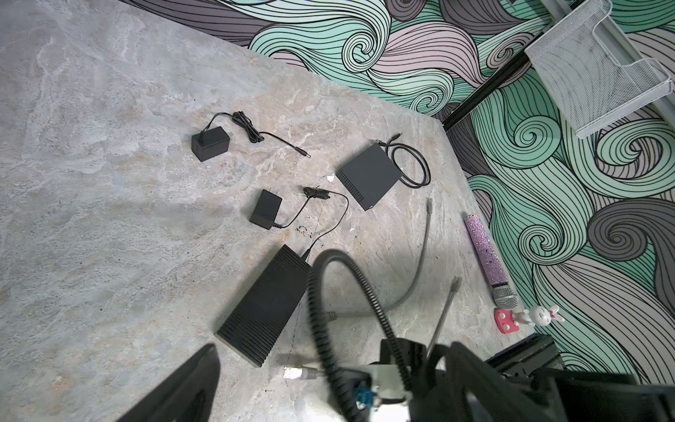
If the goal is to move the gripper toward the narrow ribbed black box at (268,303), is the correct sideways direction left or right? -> left
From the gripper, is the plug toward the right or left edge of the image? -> left
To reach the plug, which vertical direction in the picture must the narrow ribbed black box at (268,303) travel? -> down
